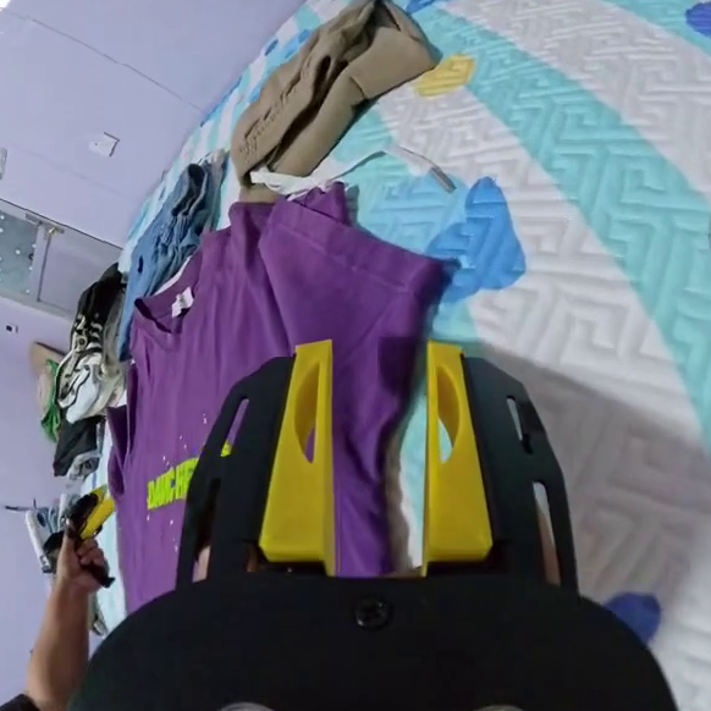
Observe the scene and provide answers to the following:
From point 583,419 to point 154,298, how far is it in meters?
0.558

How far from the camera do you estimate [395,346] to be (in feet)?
0.621

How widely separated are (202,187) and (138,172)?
1136mm

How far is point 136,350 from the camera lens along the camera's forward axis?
1.773 ft

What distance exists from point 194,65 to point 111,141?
1.607ft

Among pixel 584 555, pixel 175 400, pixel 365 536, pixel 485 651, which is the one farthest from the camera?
pixel 175 400

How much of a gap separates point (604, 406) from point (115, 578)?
0.889 metres

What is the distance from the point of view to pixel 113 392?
70.3 cm

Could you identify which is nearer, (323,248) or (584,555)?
(584,555)

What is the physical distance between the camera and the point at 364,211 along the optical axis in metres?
0.253

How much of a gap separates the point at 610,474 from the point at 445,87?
306mm

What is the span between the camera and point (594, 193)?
142 mm

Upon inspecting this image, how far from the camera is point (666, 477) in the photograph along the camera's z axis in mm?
96

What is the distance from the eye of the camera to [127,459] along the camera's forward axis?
0.538 meters

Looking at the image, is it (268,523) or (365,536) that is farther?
(365,536)

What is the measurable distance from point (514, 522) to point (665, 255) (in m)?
0.143

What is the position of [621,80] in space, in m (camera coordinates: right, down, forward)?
(0.164, -0.175, 0.133)

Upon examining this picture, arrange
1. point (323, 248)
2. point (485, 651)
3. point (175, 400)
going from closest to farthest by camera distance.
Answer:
point (485, 651) → point (323, 248) → point (175, 400)

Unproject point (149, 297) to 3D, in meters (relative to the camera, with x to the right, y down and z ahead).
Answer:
(-0.326, -0.089, 0.488)

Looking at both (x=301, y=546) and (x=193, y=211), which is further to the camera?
(x=193, y=211)

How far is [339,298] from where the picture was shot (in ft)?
0.748

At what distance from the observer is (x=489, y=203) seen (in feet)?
0.601

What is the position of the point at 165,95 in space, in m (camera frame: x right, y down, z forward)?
(-0.741, -0.970, 0.980)
